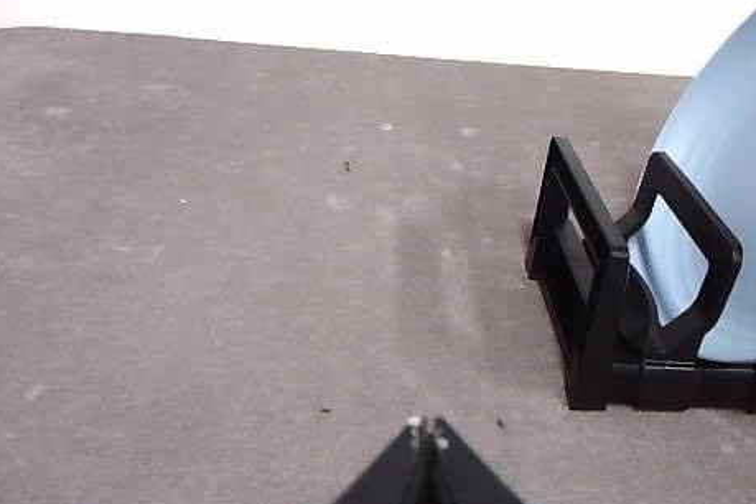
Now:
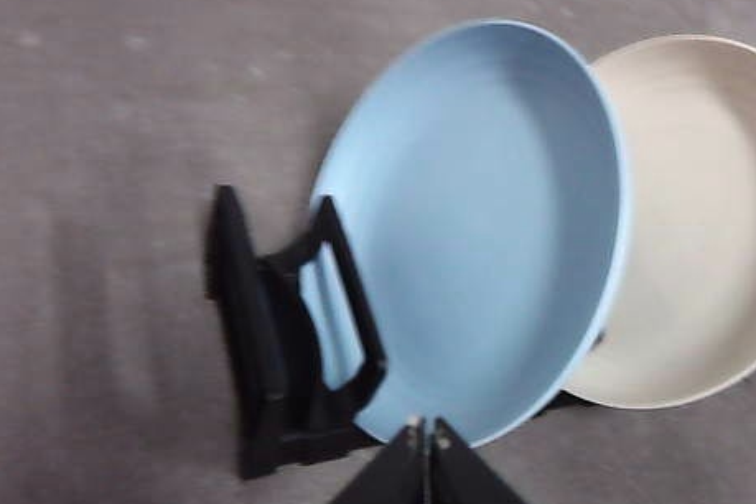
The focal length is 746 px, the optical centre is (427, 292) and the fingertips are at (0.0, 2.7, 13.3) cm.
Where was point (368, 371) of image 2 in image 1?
[716, 276]
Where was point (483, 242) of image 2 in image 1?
out of view
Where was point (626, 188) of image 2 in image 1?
out of view
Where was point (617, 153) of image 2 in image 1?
out of view
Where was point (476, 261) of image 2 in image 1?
out of view
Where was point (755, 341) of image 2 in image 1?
out of view
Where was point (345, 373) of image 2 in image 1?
[683, 305]
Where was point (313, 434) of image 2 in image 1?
[649, 365]
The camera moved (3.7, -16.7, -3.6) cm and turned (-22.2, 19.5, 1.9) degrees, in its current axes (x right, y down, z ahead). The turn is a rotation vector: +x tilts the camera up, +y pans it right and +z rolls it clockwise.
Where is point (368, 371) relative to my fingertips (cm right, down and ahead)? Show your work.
Same point in image 1: (716, 276)
Lens distortion: small
Without the rotation = (716, 276) rotated by (22.2, -19.5, -1.9) degrees = (453, -27)
Parallax in y = -27 - 371 = -398 px
Pixels from centre = -27 - 292 = -319 px
Depth = (focal length * move down - pixels from centre * move ahead) / parallax = (746 * (-16.7) - (-319) * (-3.6)) / (-398) = (-12458.2 - 1148.4) / (-398) = -13606.6 / (-398) = 34.2 cm
Right of the camera = (x - centre x) * depth / focal length = (368 - 427) * 34.2 / 746 = -2.7 cm
Down from the camera = (y - centre y) * depth / focal length = (371 - 292) * 34.2 / 746 = 3.6 cm
From the fingertips = (right, down, depth) - fingertips = (-2.7, 3.6, 34.2) - (0.0, 2.7, 13.3) = (-2.7, 0.9, 20.9) cm
Would closing now pinch that exact spot? no
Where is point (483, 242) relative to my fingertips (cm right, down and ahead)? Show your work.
Same point in image 1: out of view, so can't triangulate
Estimated depth: about 36.4 cm
Right of the camera = (x - centre x) * depth / focal length = (483 - 427) * 36.4 / 746 = 2.7 cm
Down from the camera = (y - centre y) * depth / focal length = (242 - 292) * 36.4 / 746 = -2.4 cm
From the fingertips = (right, down, depth) - fingertips = (2.7, -2.4, 36.4) - (0.0, 2.7, 13.3) = (2.7, -5.1, 23.1) cm
Would closing now pinch that exact spot? no
